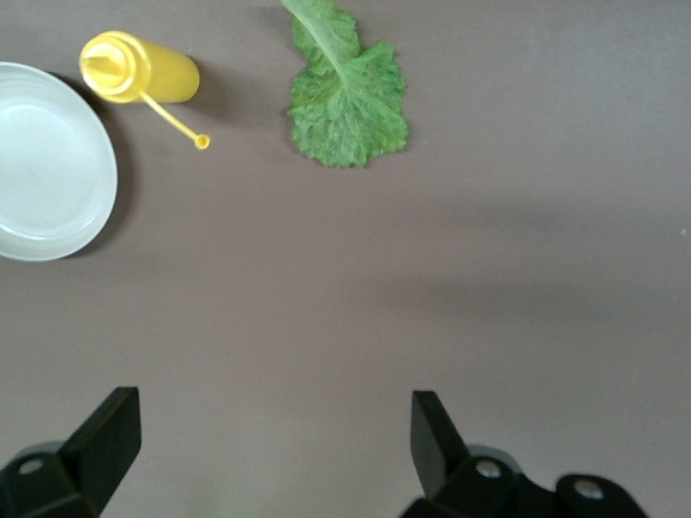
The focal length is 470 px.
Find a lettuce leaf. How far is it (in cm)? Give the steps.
Location: (348, 91)
Endpoints: (339, 7), (352, 165)
Size in pixels = √((352 - 339)² + (165 - 7)²) = 159 px
True size ≈ 14.3 cm
Distance from the camera = focal length · true size / size in pixels = 470 · 14.3 / 159 = 42.3 cm
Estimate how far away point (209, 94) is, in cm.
45.5
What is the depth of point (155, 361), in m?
0.544
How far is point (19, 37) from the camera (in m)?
0.448
